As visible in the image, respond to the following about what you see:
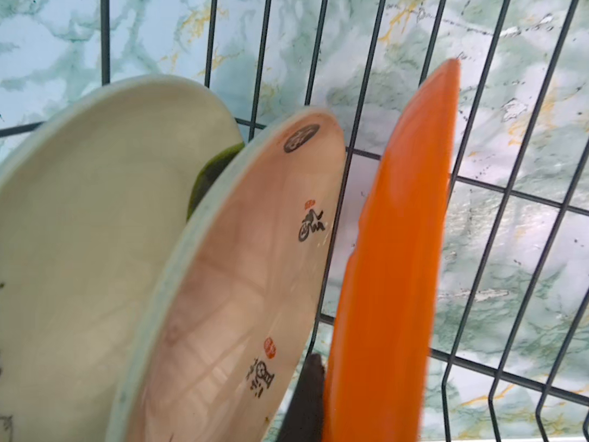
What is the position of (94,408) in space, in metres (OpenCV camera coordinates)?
(-0.073, 0.064, 0.159)

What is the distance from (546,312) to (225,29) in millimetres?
238

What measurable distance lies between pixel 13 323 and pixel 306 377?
0.096 meters

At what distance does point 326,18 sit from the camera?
0.177 m

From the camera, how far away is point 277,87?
20.0cm

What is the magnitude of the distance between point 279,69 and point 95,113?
0.345 feet

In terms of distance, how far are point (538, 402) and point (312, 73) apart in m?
0.235

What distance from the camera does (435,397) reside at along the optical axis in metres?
0.252

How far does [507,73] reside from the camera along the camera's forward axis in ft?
0.530

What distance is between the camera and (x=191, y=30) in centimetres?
20.3

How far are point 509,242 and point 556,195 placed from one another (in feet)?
0.112

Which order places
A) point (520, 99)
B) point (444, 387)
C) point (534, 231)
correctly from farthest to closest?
1. point (444, 387)
2. point (534, 231)
3. point (520, 99)

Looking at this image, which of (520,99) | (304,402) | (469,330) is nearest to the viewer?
(304,402)

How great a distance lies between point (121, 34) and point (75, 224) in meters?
0.134

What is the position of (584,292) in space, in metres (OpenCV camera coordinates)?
(0.164, 0.038, 0.194)

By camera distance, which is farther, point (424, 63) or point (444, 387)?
point (444, 387)

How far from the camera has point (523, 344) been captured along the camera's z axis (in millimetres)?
218

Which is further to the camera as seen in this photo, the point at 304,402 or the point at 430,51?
the point at 430,51

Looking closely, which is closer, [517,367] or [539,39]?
[539,39]

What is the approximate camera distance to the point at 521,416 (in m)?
0.238

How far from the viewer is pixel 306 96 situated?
19.6 centimetres

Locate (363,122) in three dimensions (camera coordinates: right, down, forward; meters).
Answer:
(0.039, -0.051, 0.193)

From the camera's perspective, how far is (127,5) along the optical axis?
0.685 feet
